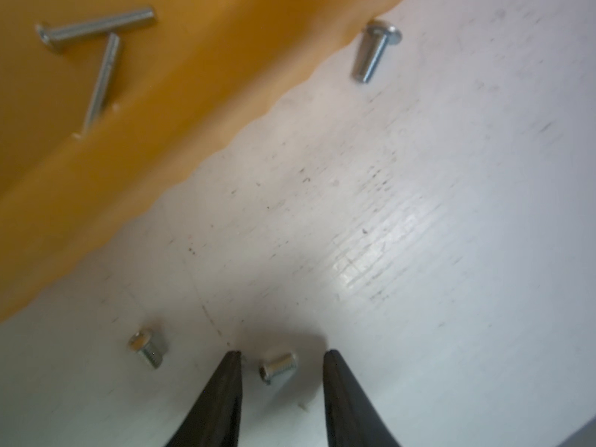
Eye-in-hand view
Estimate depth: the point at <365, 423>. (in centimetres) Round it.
6 centimetres
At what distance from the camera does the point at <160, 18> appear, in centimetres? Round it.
8 centimetres
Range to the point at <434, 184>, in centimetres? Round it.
10 centimetres
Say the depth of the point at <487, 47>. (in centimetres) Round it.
9 centimetres
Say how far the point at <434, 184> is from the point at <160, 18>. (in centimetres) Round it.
11 centimetres
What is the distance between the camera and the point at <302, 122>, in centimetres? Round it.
9 centimetres
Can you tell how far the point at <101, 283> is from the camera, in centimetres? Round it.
9 centimetres
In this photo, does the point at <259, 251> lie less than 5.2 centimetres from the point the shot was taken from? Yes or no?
No
